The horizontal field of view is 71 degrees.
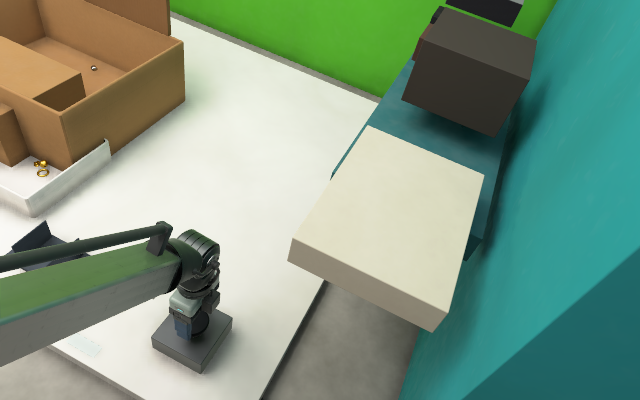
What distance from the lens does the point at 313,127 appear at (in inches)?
61.53

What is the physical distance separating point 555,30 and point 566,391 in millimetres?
1009

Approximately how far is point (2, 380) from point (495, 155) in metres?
1.114

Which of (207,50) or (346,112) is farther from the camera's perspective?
(207,50)

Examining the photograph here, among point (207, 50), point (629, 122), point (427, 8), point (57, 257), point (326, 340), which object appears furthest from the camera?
point (207, 50)

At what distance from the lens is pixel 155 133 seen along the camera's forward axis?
1388mm

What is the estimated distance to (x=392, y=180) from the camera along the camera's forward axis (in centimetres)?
76.7

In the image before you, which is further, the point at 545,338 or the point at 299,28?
the point at 299,28

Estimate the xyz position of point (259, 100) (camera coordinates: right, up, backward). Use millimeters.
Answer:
(-219, 360, -1611)

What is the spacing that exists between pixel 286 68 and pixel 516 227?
1.312m

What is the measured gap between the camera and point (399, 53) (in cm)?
169.3

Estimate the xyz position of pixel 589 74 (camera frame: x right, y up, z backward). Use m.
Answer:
(0.420, 0.195, -0.693)

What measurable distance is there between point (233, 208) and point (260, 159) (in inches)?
8.86

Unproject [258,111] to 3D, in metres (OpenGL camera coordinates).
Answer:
(-0.216, 0.311, -1.565)

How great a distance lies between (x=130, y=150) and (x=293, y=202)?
50.8 cm

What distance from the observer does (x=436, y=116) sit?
1045 mm

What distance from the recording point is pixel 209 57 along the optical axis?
174.2cm

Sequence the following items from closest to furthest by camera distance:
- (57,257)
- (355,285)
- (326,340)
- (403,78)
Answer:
1. (57,257)
2. (355,285)
3. (326,340)
4. (403,78)

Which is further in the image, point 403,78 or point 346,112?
point 346,112

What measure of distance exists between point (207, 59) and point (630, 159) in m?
1.577

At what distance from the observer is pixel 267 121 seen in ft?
5.041

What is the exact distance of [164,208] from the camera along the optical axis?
3.920ft

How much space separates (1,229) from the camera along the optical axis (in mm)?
1059
